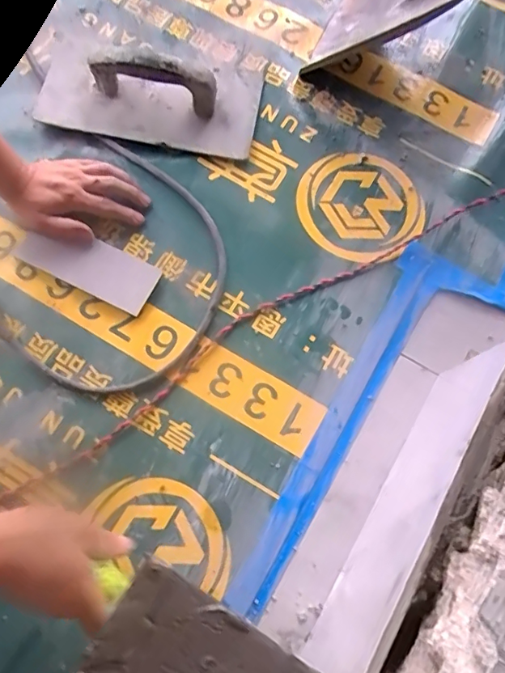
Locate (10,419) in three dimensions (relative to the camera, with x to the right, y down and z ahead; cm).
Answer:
(-27.2, 9.3, 55.2)

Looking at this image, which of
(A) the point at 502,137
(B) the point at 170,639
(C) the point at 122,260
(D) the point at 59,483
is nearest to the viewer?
(B) the point at 170,639

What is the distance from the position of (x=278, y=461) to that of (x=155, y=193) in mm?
371

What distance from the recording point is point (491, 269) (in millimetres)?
631

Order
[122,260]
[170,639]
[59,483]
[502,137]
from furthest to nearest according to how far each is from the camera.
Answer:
[502,137] > [122,260] > [59,483] > [170,639]

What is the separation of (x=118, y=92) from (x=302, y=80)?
25.5 centimetres

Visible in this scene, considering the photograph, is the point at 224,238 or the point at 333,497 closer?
the point at 333,497

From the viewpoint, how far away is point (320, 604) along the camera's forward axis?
509 millimetres

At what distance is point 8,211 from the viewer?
0.642m

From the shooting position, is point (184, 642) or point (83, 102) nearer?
point (184, 642)

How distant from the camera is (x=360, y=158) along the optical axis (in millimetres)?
656

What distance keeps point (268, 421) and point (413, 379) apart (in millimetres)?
185

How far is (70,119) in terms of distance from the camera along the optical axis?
65.2 centimetres

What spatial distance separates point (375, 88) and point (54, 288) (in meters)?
0.519

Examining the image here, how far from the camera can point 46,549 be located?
377 millimetres

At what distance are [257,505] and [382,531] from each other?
5.28 inches

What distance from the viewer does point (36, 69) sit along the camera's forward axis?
68.3cm

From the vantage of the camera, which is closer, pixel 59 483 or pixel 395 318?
pixel 59 483

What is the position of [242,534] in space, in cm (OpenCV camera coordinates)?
(-1.1, 21.3, 52.8)

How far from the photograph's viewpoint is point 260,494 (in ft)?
1.768

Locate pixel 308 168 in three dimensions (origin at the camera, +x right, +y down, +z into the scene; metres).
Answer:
(0.075, -0.225, 0.657)

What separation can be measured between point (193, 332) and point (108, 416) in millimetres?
137

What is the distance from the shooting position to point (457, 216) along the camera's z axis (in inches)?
24.39
